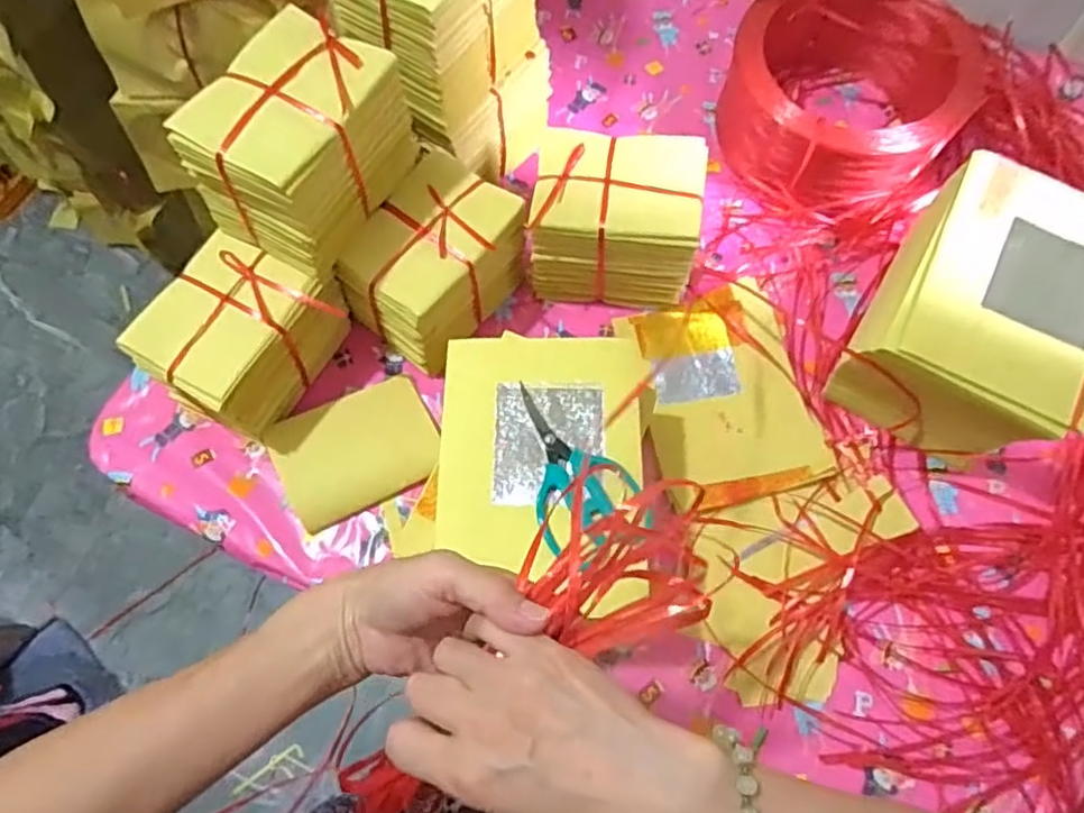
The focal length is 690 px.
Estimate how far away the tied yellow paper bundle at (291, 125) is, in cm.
61.3
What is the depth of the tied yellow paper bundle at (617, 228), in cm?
72.9
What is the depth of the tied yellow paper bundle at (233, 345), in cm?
67.9
